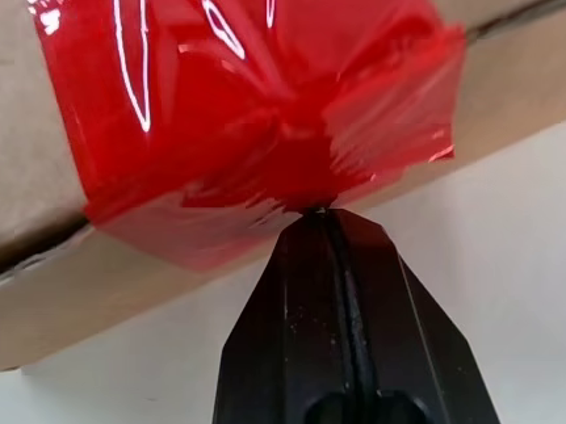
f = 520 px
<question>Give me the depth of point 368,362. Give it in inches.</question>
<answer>I'd say 2.4 in.</answer>
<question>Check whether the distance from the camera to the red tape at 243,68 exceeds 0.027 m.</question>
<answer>Yes.</answer>
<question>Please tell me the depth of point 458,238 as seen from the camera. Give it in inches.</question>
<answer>Close to 4.6 in.</answer>
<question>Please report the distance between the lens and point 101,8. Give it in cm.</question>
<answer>Maybe 6.0 cm.</answer>
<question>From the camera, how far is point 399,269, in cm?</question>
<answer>Maybe 7.3 cm.</answer>
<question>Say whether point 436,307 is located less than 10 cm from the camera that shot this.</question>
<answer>Yes.</answer>
